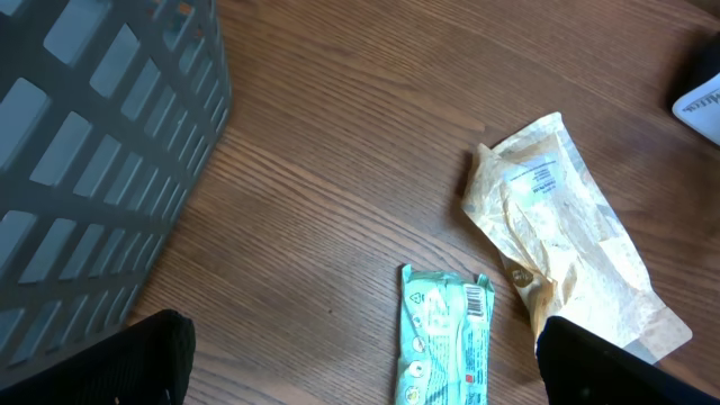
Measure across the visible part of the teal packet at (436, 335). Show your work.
True size ≈ 7.0 cm
Edges: (401, 334), (489, 338)
Size in pixels = √((489 - 401)² + (338 - 334)²) = 88 px
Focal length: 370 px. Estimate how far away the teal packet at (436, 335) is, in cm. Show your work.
Distance from the camera = focal length × true size / size in pixels = 370 × 7.0 / 88 = 29.4 cm
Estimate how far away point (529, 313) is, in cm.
31.0
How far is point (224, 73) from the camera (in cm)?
25.0
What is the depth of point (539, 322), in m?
0.291
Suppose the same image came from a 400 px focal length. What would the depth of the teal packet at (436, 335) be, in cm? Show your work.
Distance from the camera = focal length × true size / size in pixels = 400 × 7.0 / 88 = 31.8 cm
